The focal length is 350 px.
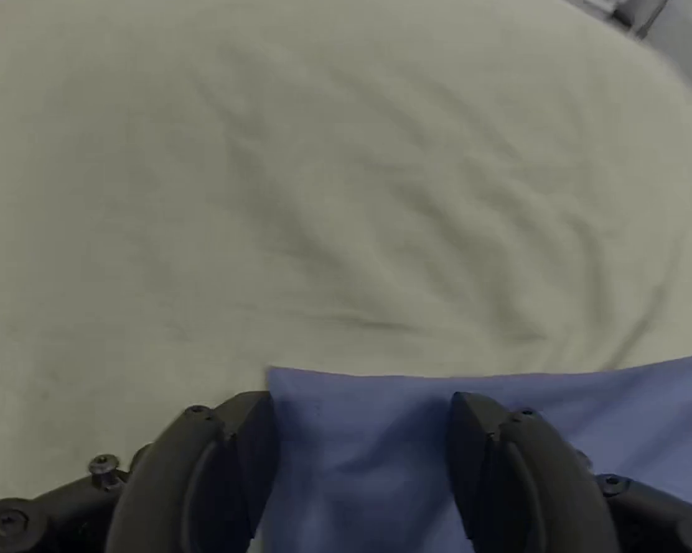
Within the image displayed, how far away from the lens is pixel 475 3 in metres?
0.312

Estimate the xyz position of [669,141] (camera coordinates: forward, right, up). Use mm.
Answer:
(273, 377, 148)

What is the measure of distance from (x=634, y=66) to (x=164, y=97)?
67.3 centimetres

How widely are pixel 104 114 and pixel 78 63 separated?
0.263 feet

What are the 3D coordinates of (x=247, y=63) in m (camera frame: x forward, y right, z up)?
(0.187, -0.063, 0.131)

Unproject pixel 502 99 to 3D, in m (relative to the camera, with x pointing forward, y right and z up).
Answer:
(0.216, 0.112, 0.126)

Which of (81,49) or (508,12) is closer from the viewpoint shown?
(81,49)

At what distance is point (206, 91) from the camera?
0.570 ft

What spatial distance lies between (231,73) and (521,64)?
24.9 centimetres

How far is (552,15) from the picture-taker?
379mm

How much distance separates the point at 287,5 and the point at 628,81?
450 millimetres

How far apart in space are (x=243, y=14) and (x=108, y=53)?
107mm

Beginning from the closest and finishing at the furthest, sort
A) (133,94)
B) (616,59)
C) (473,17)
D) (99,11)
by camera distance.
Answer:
(133,94) < (99,11) < (473,17) < (616,59)

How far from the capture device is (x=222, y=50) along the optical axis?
19.1 cm

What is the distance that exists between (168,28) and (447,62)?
214 mm

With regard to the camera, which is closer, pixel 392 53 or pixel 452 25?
pixel 392 53

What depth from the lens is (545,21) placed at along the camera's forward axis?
348 mm

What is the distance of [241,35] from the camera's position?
20.2 cm

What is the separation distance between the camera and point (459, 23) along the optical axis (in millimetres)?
269

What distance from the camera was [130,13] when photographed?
205mm

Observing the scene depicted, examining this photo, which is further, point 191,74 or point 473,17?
point 473,17

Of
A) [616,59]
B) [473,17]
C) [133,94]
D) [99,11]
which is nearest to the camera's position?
[133,94]

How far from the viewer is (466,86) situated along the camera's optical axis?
0.702 ft
